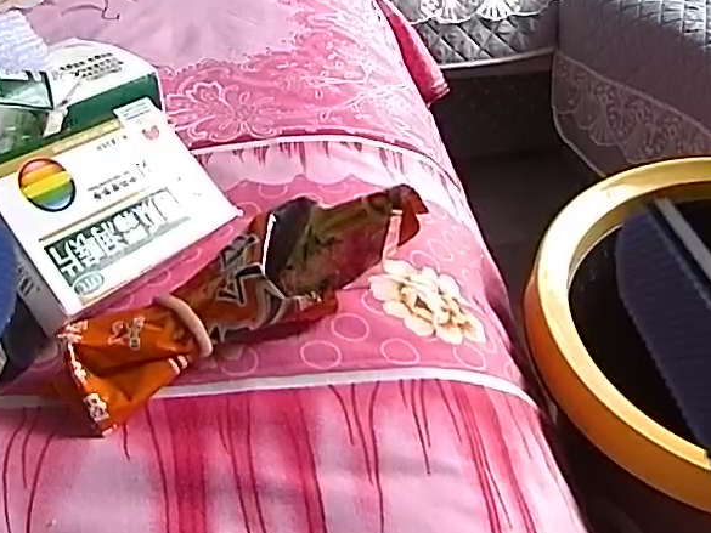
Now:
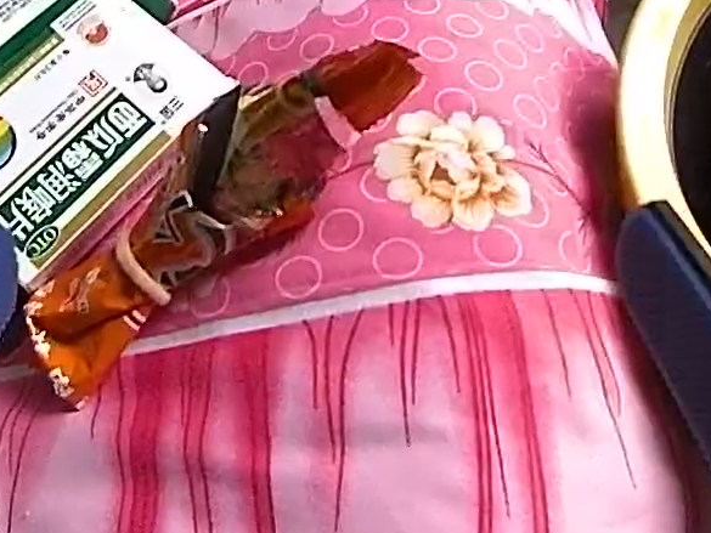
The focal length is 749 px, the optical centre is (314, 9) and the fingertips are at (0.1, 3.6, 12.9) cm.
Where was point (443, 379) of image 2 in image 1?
[447, 434]
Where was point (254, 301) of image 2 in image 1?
[282, 367]
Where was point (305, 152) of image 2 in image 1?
[359, 255]
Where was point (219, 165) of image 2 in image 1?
[290, 249]
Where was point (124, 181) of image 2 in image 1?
[161, 255]
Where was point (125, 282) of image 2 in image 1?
[180, 329]
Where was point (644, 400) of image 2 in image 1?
[570, 480]
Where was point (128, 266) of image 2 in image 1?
[185, 316]
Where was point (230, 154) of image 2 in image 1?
[304, 241]
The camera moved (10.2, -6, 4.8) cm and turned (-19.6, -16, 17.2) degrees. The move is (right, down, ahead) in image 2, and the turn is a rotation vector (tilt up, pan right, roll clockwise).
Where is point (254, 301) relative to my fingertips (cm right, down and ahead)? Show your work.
Same point in image 1: (282, 367)
Lens distortion: large, but it has little effect on this depth
Without the rotation = (282, 367) rotated by (19.6, 16, -17.2) degrees = (553, 61)
Shift in x = 553 - 254 = 299 px
Pixels from centre = 553 - 314 = 239 px
Depth = (focal length * move right - pixels from centre * move ahead) / shift = (749 * 10.2 - 239 * 4.8) / 299 = (7639.8 - 1147.2) / 299 = 6492.6 / 299 = 21.7 cm
Right of the camera: about -1.8 cm
Down from the camera: about 9.0 cm
From the fingertips = (right, down, depth) - fingertips = (-1.8, 9.0, 21.7) - (0.1, 3.6, 12.9) = (-1.9, 5.4, 8.8) cm
Would closing now pinch that exact spot? no
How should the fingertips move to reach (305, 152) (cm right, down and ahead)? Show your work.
Same point in image 1: (359, 255)
Lens distortion: small
Without the rotation = (359, 255) rotated by (19.6, 16, -17.2) degrees = (605, -57)
Shift in x = 605 - 305 = 300 px
Pixels from centre = 605 - 314 = 291 px
Depth = (focal length * move right - pixels from centre * move ahead) / shift = (749 * 10.2 - 291 * 4.8) / 300 = (7639.8 - 1396.8) / 300 = 6243 / 300 = 20.8 cm
Right of the camera = (x - centre x) * depth / focal length = (305 - 314) * 20.8 / 749 = -0.2 cm
Down from the camera = (y - centre y) * depth / focal length = (152 - 9) * 20.8 / 749 = 4.0 cm
From the fingertips = (right, down, depth) - fingertips = (-0.2, 4.0, 20.8) - (0.1, 3.6, 12.9) = (-0.3, 0.4, 7.9) cm
Would closing now pinch that exact spot? no
